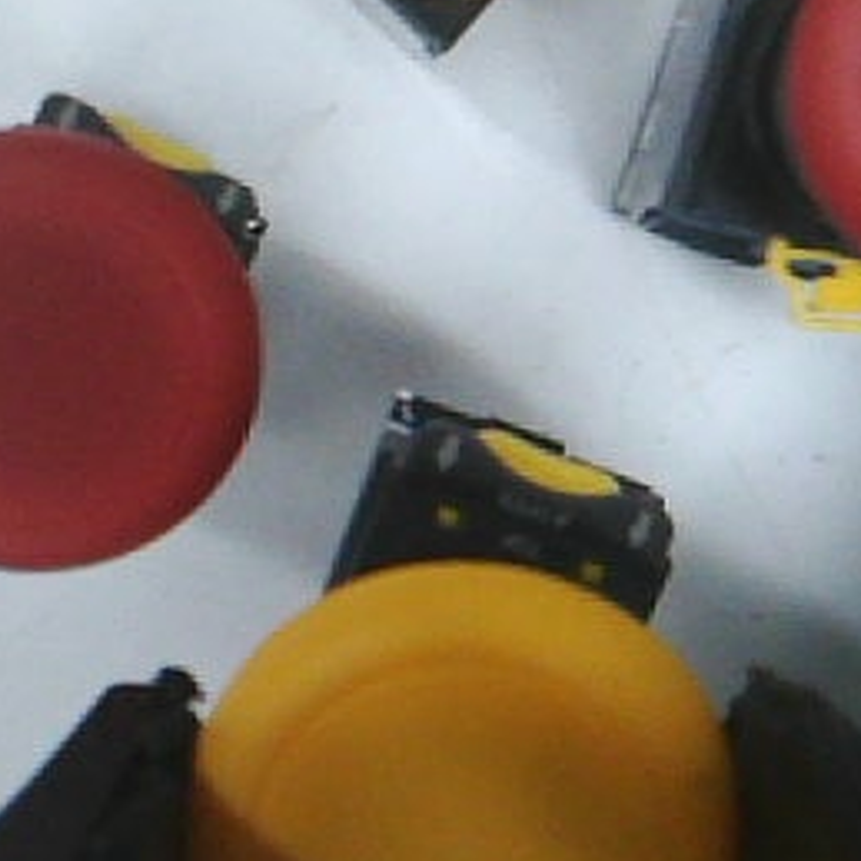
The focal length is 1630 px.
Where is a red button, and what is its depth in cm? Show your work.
Location: (28, 307)
Edges: (28, 131), (28, 566)
Size in the image = 566 − 131 = 435 px
True size ≈ 3.7 cm
Distance = focal length × true size ÷ size in the image = 1630 × 3.7 ÷ 435 = 13.9 cm
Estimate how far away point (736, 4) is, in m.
0.190
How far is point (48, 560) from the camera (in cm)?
14.2
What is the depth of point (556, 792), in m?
0.109
